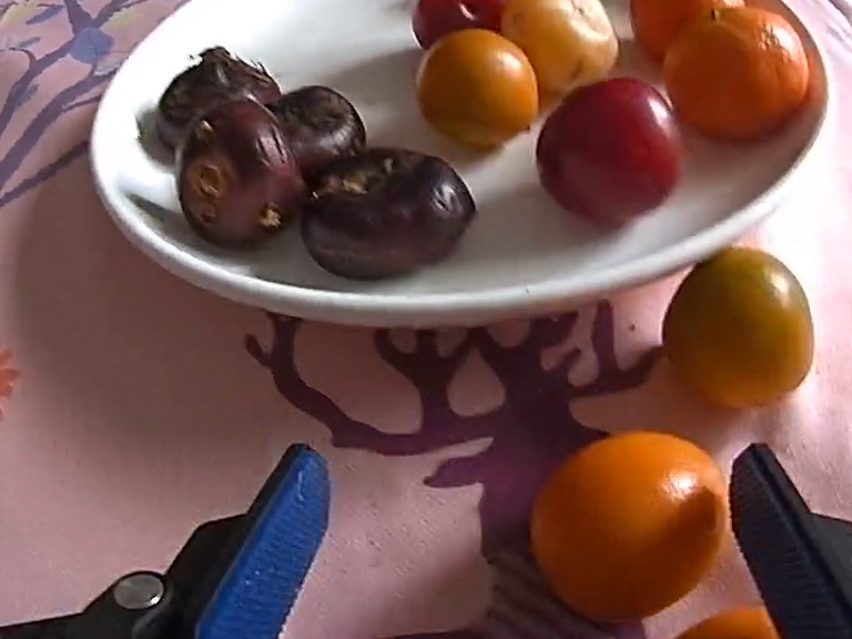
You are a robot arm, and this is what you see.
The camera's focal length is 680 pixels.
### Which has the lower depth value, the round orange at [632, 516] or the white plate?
round orange

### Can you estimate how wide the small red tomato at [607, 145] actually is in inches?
1.5

